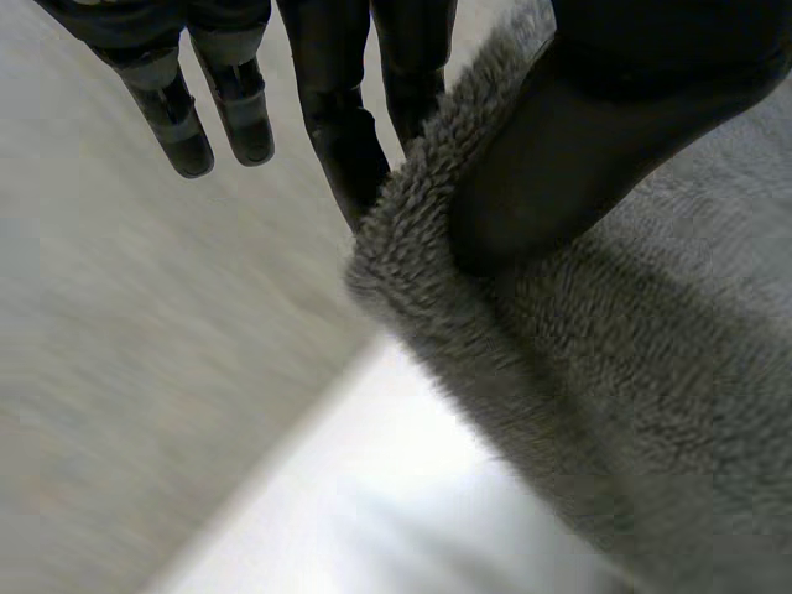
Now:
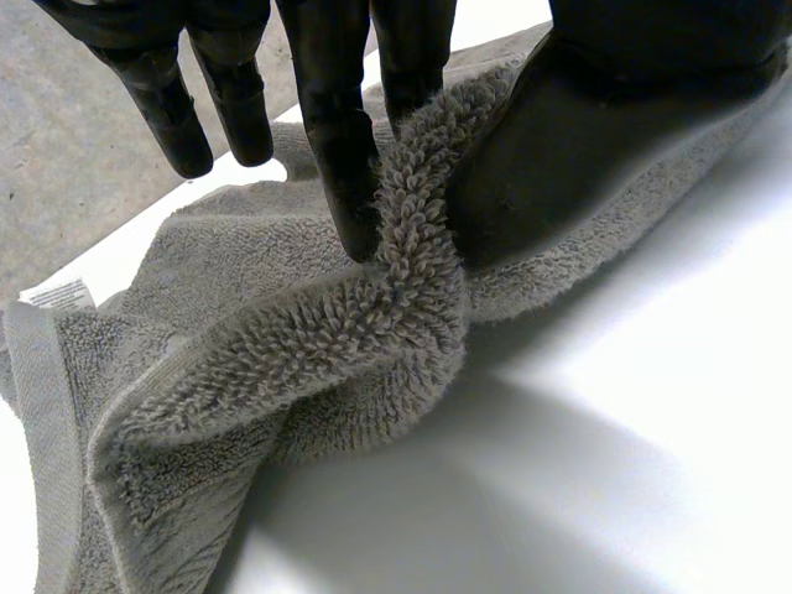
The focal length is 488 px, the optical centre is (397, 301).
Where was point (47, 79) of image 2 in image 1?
[212, 327]
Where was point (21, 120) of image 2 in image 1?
[190, 375]
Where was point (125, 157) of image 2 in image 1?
[286, 387]
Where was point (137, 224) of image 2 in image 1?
[308, 463]
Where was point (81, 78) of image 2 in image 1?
[241, 318]
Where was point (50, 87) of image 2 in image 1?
[214, 334]
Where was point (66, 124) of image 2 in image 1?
[230, 367]
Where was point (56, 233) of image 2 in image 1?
[225, 486]
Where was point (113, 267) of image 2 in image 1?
[298, 537]
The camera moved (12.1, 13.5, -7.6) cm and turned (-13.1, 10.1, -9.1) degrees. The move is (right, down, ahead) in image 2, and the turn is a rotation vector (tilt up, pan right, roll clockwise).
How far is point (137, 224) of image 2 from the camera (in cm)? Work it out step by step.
In image 1: (308, 463)
Lens distortion: small
Corrected for the turn = (308, 463) rotated by (13.1, -10.1, 9.1) degrees = (205, 329)
Shift in y = 329 − 224 = 105 px
Pixels from centre = 329 − 301 = 28 px
Depth = (focal length × move down − pixels from centre × move ahead) ÷ shift = (488 × 13.5 − 28 × (-7.6)) ÷ 105 = (6588 − (-212.8)) ÷ 105 = 6800.8 ÷ 105 = 64.8 cm
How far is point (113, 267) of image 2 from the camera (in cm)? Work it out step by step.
In image 1: (298, 537)
Lens distortion: small
Corrected for the turn = (298, 537) rotated by (13.1, -10.1, 9.1) degrees = (188, 396)
Shift in y = 396 − 267 = 129 px
Pixels from centre = 396 − 301 = 95 px
Depth = (focal length × move down − pixels from centre × move ahead) ÷ shift = (488 × 13.5 − 95 × (-7.6)) ÷ 129 = (6588 − (-722)) ÷ 129 = 7310 ÷ 129 = 56.7 cm
